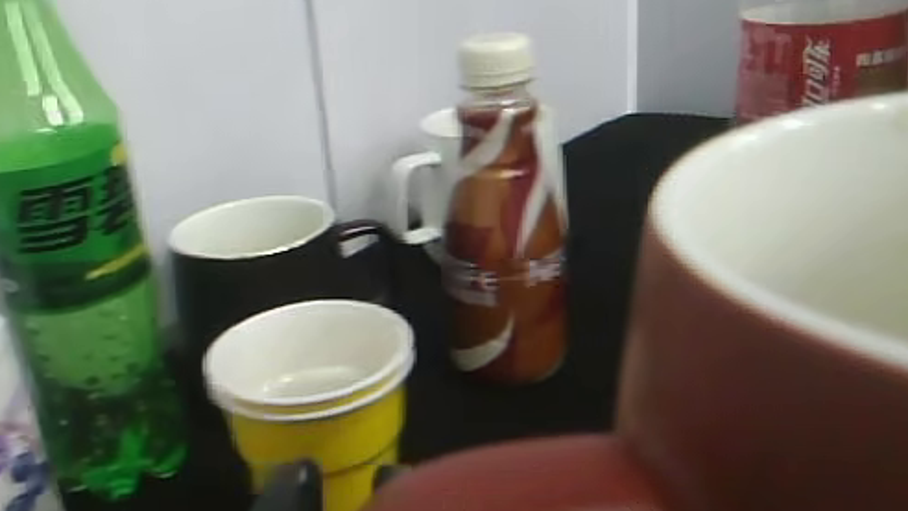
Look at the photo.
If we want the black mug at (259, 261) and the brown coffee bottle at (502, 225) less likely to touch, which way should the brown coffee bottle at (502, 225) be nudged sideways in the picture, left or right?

right

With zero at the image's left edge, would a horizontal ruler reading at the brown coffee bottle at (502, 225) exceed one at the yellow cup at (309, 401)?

yes

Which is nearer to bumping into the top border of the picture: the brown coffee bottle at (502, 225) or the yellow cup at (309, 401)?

the brown coffee bottle

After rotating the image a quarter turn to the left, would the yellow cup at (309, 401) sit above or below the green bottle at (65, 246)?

above

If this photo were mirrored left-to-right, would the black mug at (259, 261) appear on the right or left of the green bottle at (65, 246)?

left

